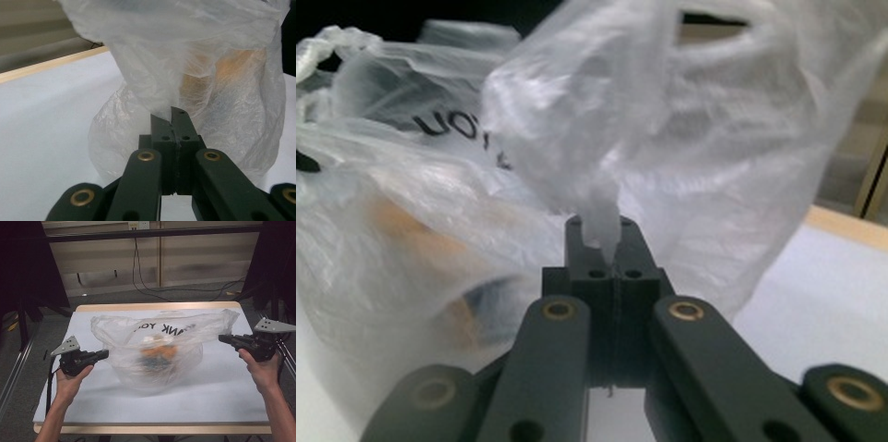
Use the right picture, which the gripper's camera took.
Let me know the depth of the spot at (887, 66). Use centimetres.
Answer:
The estimated depth of the spot at (887, 66) from the camera is 122.6 cm.
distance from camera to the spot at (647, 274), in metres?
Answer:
Measured from the camera, the spot at (647, 274) is 0.083 m away.
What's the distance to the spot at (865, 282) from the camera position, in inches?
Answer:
Seen from the camera, the spot at (865, 282) lies at a depth of 13.9 in.
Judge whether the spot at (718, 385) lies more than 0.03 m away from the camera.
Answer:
Yes.
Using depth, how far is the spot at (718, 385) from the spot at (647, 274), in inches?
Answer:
Taking depth into account, the spot at (718, 385) and the spot at (647, 274) are 1.2 in apart.
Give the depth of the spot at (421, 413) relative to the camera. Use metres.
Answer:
The spot at (421, 413) is at a depth of 0.050 m.
